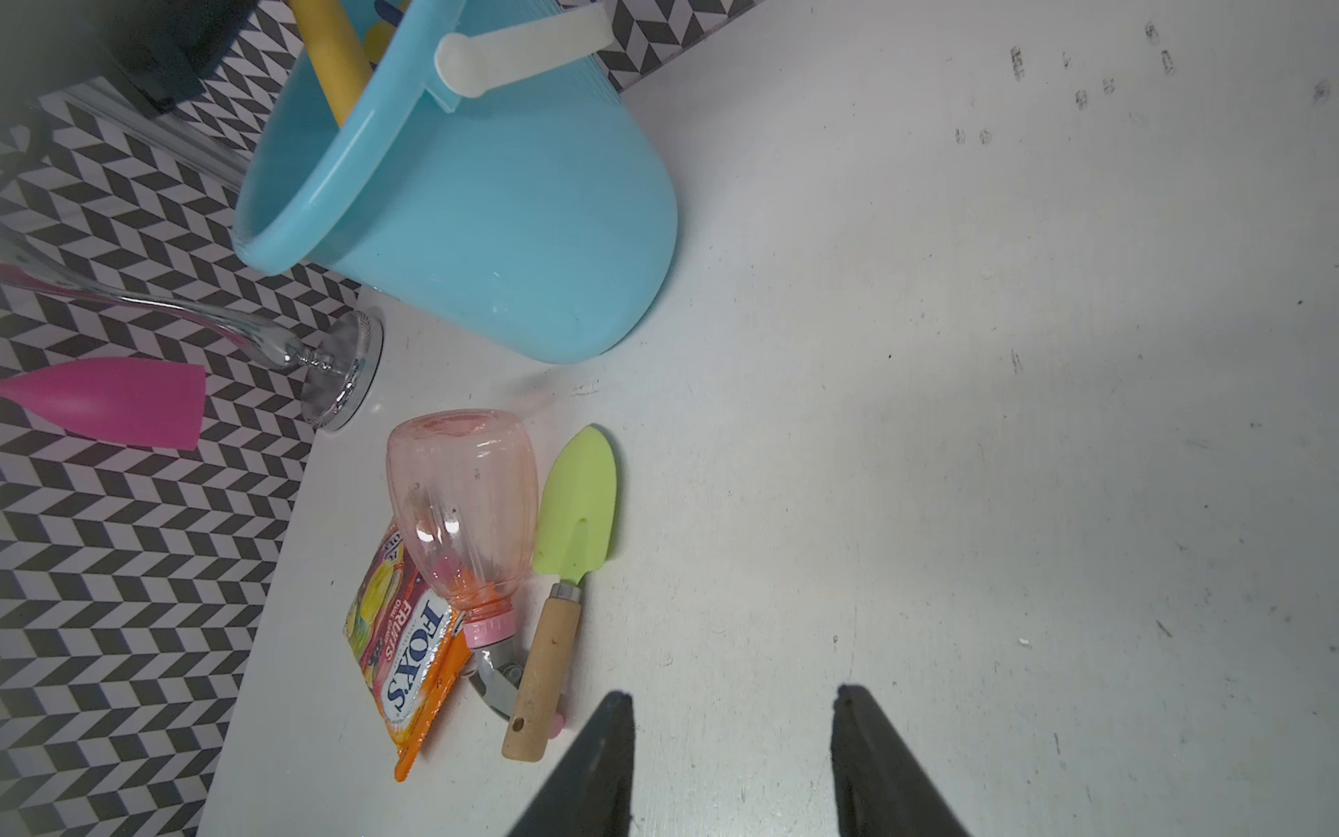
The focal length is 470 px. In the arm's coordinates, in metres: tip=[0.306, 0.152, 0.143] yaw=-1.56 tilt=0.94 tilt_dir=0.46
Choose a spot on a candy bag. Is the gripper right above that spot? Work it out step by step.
Candy bag: pixel (406, 653)
Where the gripper would land: (699, 700)
Error right in the image ≈ -0.309 m
Error up in the image ≈ -0.008 m, after correcting for the viewing angle (in raw pixels, the point is above the landing spot)
Image right, in the arm's axes = (cos(yaw), sin(yaw)) = (cos(-1.56), sin(-1.56)) = (0.011, -1.000)
Image up, in the arm's axes = (-sin(yaw), cos(yaw)) = (1.000, 0.011)
Move = error right · image right + error up · image up = -0.309 · (0.011, -1.000) + (-0.008) · (1.000, 0.011) = (-0.011, 0.309) m
Target = tip + move = (0.306, 0.152) + (-0.011, 0.309) = (0.295, 0.461) m
Length of the move = √((-0.011)² + 0.309²) = 0.309 m
Lined up (within 0.02 m)? 0.309 ≥ 0.02, so no
